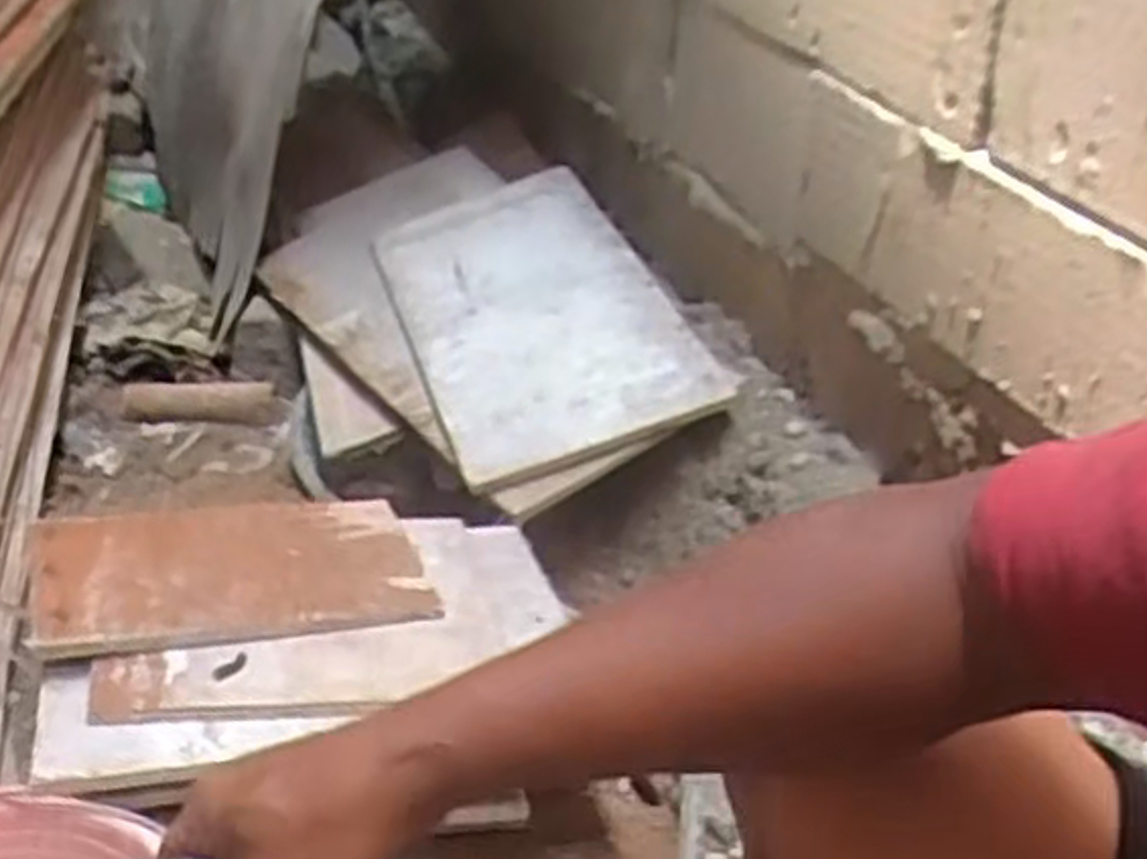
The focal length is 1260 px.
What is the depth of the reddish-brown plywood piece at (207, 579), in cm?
106.6
